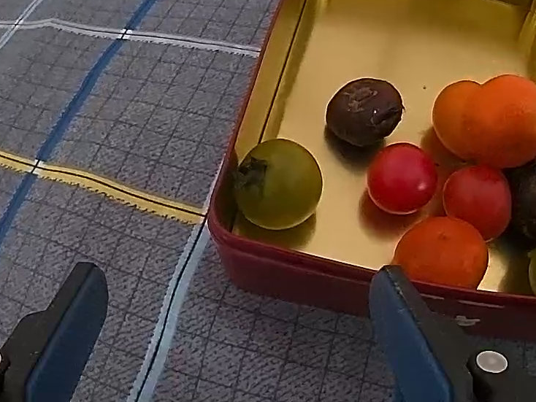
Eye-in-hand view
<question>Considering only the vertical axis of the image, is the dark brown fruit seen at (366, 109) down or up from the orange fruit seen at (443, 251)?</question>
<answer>Up</answer>
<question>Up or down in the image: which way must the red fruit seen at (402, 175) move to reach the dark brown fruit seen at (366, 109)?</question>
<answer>Up</answer>
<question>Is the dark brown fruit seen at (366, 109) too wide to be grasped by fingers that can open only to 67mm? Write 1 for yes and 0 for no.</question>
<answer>0</answer>
